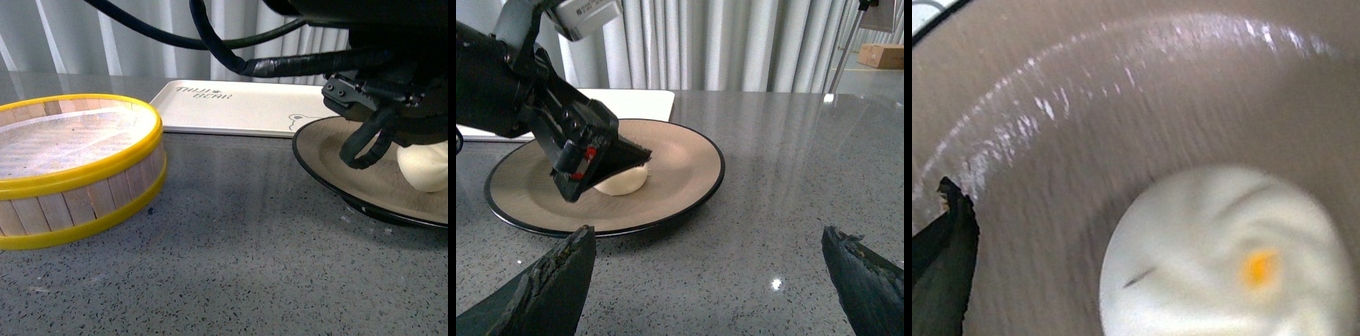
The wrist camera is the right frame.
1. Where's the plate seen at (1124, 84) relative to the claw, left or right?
left
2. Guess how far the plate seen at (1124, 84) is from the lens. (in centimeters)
roughly 17.5 cm
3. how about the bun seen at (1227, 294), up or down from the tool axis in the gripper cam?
down
